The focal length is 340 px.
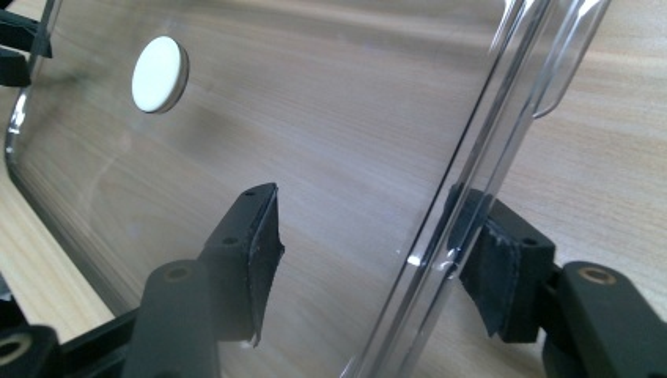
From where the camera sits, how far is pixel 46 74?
0.284 metres

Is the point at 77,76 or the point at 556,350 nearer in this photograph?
the point at 556,350

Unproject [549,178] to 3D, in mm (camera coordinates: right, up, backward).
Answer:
(72, 3, -113)

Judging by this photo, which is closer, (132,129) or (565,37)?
(565,37)

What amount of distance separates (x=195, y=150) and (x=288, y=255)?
0.084 meters

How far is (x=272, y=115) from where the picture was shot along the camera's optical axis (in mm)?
169

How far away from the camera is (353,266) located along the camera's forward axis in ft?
0.405

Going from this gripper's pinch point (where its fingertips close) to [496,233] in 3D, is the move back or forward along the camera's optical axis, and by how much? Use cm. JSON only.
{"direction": "back", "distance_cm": 3.7}

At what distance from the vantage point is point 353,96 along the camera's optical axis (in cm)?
15.7

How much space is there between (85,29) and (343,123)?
28.3 centimetres

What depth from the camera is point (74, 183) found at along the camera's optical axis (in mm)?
206

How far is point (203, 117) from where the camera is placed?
7.39 inches

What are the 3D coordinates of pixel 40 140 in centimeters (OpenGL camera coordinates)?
(-21.0, 3.4, -24.3)

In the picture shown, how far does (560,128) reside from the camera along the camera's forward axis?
11.8 cm

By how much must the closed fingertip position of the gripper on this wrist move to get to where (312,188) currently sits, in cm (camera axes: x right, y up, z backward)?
(-1.7, 0.7, -3.1)

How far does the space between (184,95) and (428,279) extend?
17.3 cm

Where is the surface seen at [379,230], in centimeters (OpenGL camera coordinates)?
(1.7, -1.5, -12.6)

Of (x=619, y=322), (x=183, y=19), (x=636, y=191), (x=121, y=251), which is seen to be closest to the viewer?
(x=619, y=322)

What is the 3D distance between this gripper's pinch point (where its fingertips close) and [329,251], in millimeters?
26

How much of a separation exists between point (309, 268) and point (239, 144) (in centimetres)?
7.6

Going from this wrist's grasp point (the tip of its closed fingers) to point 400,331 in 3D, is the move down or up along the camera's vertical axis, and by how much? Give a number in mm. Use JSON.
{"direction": "down", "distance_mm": 39}

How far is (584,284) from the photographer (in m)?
0.060

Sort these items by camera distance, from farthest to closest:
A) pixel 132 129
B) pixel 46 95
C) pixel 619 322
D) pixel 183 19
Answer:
pixel 46 95 > pixel 183 19 > pixel 132 129 > pixel 619 322

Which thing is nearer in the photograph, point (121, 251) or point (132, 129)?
point (121, 251)

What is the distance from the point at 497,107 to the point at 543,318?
7.6 centimetres

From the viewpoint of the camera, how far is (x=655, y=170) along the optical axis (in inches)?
4.06

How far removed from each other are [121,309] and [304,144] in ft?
0.353
